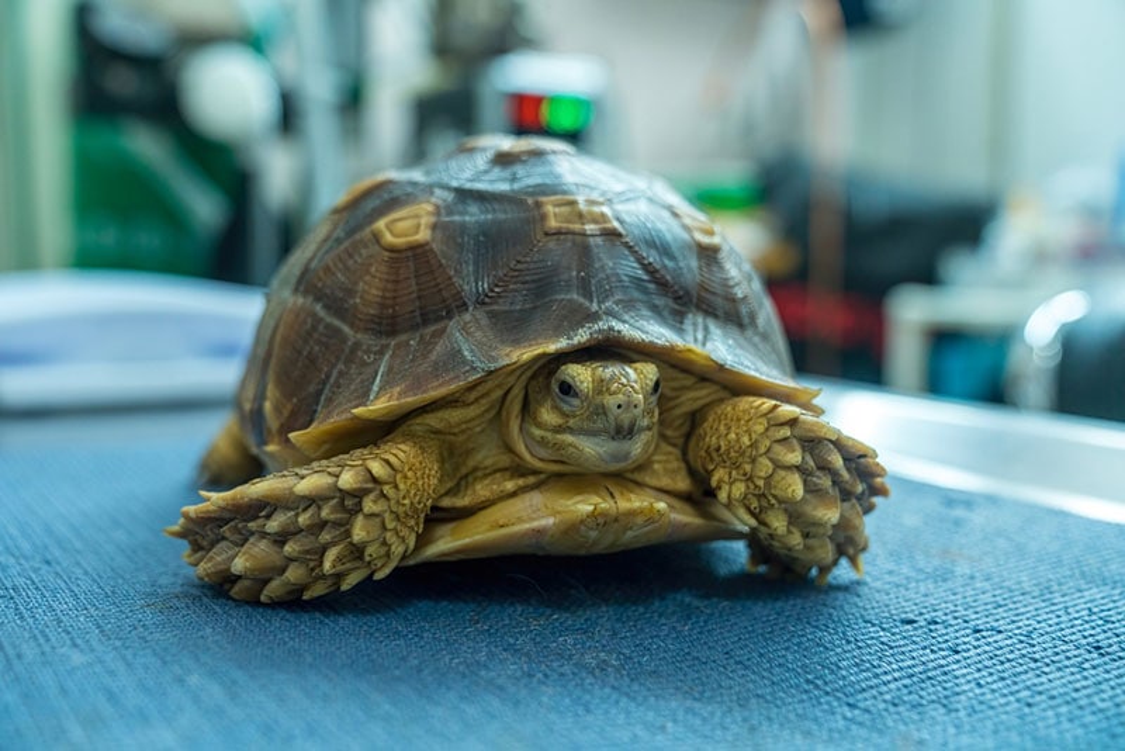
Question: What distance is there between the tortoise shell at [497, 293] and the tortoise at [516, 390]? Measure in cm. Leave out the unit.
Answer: 2.8

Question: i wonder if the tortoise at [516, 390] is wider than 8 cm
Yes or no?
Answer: yes

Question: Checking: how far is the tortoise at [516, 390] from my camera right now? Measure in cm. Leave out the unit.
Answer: 46.9

